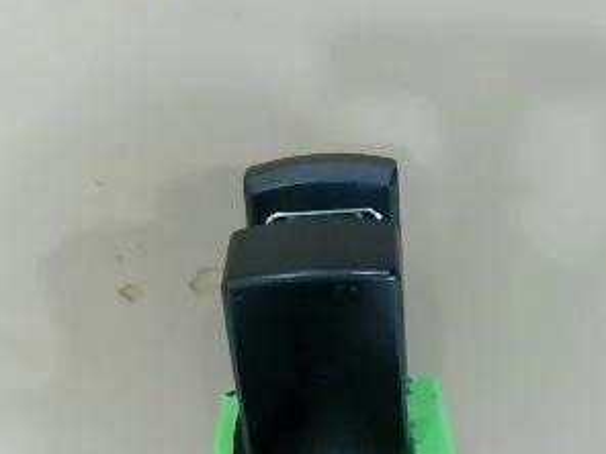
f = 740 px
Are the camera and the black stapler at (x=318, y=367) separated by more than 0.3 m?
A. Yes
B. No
B
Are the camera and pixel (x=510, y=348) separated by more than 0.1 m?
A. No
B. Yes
B
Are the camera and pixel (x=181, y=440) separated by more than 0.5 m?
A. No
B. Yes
A
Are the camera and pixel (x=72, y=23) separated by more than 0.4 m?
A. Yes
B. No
B
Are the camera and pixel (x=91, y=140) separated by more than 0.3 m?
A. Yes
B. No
B
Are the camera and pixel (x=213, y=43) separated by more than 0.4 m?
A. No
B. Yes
A
